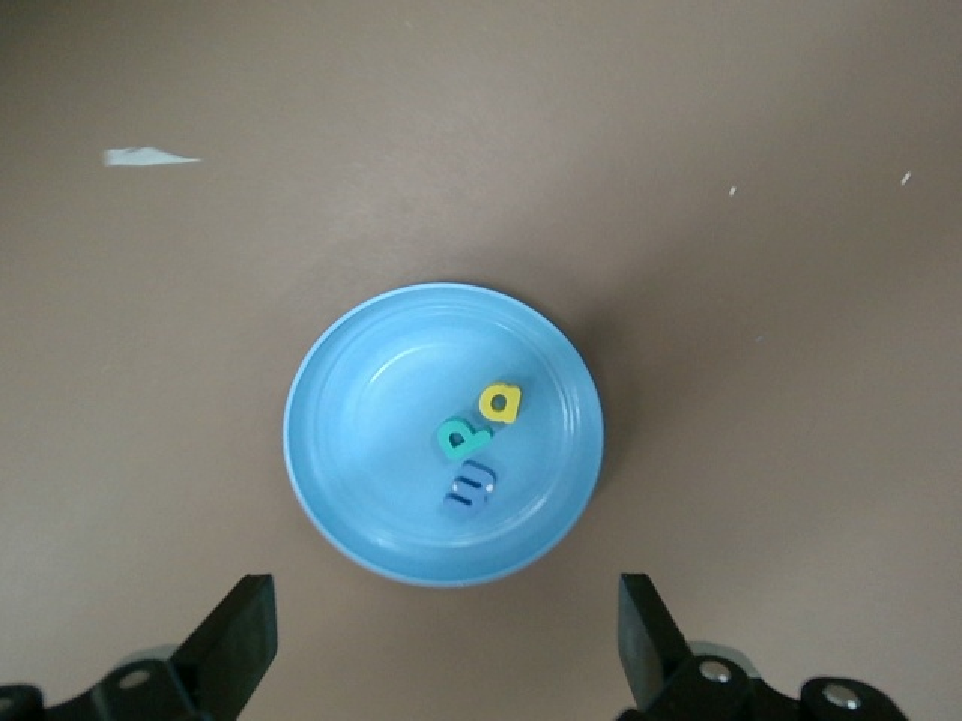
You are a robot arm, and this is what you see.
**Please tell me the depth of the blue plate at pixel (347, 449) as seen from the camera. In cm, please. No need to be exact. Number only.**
38

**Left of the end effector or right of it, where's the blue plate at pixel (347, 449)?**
left

